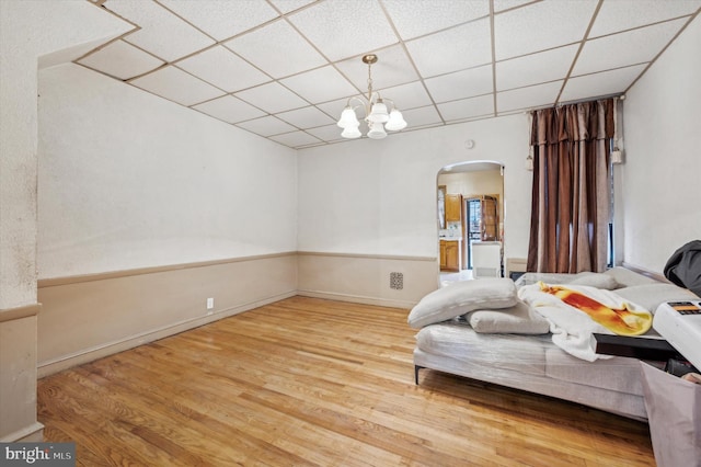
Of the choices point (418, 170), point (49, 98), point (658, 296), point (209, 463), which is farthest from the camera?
point (418, 170)

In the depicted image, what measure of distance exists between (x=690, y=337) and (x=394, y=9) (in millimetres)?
2320

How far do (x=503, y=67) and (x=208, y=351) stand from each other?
12.8ft

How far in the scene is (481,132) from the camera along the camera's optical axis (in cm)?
403

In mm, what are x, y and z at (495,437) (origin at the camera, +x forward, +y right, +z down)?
(1676, 826, 1162)

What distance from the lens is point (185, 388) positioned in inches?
88.0

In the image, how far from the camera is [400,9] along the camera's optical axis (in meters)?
1.97

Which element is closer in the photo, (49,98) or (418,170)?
(49,98)

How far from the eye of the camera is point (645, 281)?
249 centimetres

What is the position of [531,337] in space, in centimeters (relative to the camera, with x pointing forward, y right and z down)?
(200, 123, 70)

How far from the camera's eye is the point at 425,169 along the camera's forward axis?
4.39m

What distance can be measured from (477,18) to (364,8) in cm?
80

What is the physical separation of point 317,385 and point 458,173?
7698 mm

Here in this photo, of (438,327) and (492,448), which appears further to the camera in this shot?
(438,327)

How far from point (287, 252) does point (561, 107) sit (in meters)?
4.39

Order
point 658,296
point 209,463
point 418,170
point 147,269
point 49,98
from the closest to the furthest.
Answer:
point 209,463 → point 658,296 → point 49,98 → point 147,269 → point 418,170

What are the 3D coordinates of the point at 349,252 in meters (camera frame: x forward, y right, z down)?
(4.98, -0.01, 0.32)

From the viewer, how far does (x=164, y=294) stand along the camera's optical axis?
3.31 meters

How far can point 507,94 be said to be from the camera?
10.7 feet

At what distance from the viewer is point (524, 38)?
229cm

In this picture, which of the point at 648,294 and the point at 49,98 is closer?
the point at 648,294

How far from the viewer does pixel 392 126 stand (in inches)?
104

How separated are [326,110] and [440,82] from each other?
1.39m
